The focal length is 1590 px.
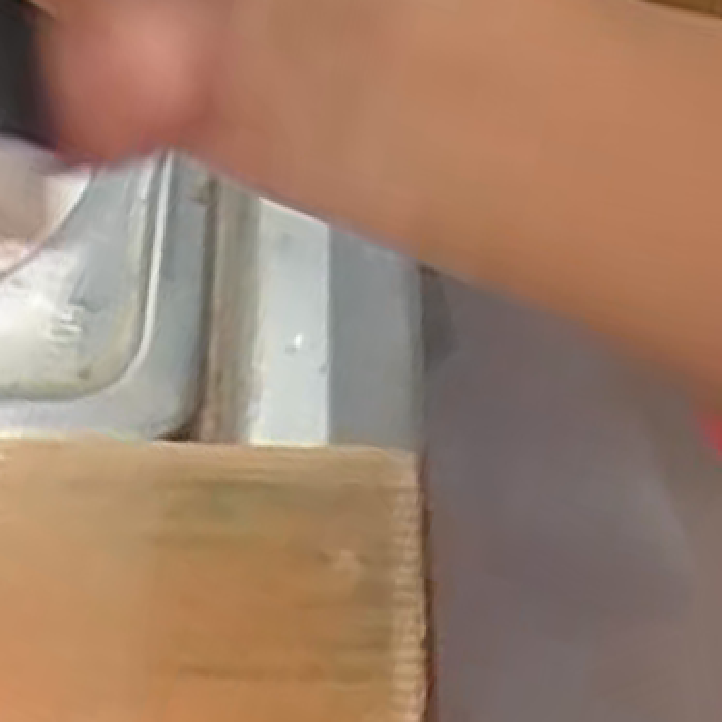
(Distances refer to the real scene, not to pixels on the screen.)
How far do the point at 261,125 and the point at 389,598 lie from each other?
121 millimetres

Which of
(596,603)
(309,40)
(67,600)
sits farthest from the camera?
(596,603)

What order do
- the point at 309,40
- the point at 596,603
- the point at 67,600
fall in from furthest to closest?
the point at 596,603, the point at 67,600, the point at 309,40

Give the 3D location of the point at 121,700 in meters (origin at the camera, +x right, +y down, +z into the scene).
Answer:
(-0.052, 0.072, 0.350)

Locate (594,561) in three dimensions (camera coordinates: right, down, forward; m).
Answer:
(0.118, 0.100, 0.832)

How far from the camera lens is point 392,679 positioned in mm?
354

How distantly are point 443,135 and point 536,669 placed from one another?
23.07 inches

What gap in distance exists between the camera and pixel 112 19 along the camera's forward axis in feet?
0.92

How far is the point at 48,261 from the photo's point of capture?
0.43 metres

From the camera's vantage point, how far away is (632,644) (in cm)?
84.1

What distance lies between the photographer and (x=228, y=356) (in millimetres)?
417

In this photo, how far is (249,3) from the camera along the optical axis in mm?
283

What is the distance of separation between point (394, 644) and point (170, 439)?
0.07 metres

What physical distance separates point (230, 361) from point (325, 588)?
77mm

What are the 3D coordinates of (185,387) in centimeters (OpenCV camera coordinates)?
(-4.5, 0.7, 40.5)

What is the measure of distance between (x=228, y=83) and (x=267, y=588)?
0.13 meters

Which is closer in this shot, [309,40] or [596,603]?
[309,40]

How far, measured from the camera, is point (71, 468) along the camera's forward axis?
0.38m

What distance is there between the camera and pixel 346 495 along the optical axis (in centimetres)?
37.9

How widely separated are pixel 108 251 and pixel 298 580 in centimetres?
11.6

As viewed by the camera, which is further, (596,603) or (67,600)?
(596,603)

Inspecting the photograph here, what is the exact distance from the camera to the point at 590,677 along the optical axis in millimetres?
844
